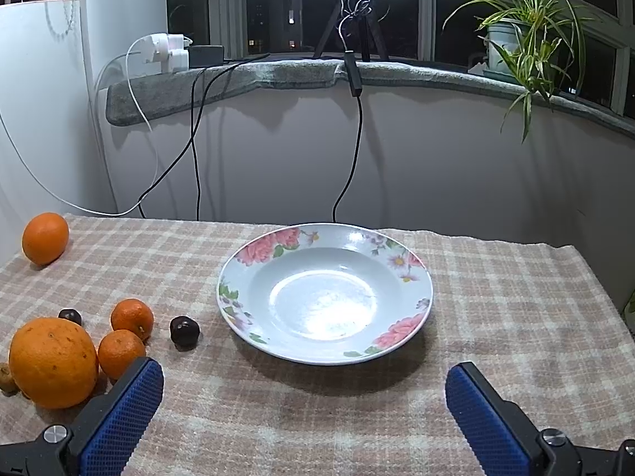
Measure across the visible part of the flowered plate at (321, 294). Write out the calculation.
Actual size ≈ 17.1 cm
Opposite edges: (217, 294), (432, 294)
Size in pixels = 432 − 217 = 215 px
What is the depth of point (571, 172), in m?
0.428
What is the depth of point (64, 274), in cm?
34.4
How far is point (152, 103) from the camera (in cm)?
49.3
